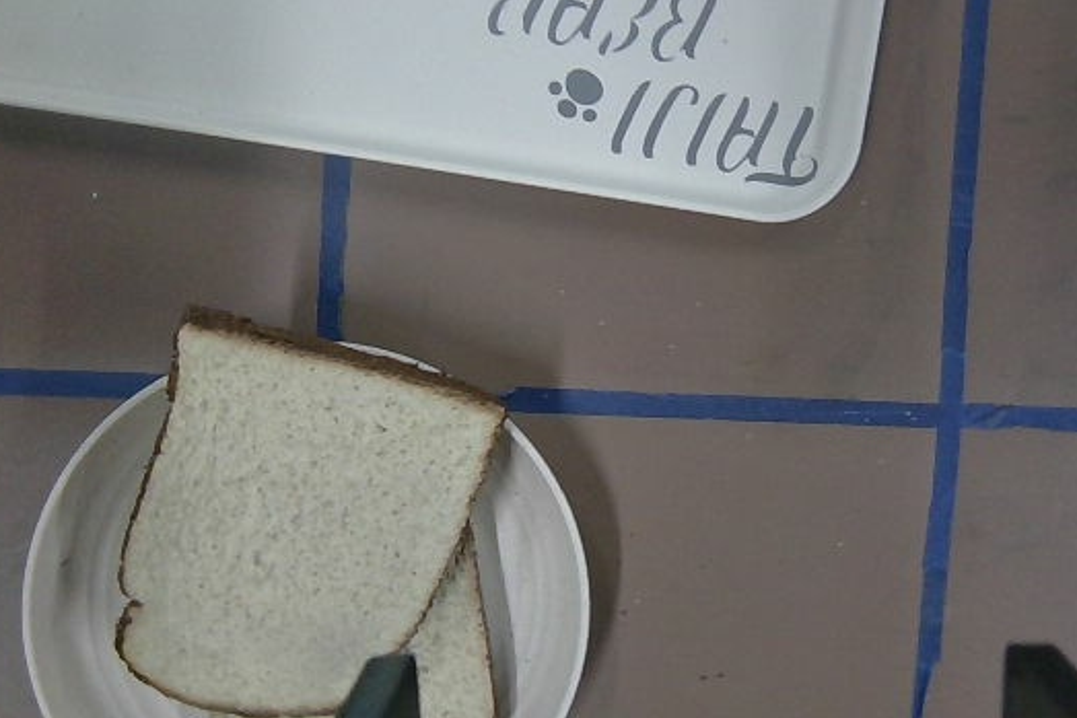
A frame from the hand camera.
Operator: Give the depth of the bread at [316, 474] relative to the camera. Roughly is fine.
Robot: 12 in.
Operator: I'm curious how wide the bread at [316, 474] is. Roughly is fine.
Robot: 4 in.
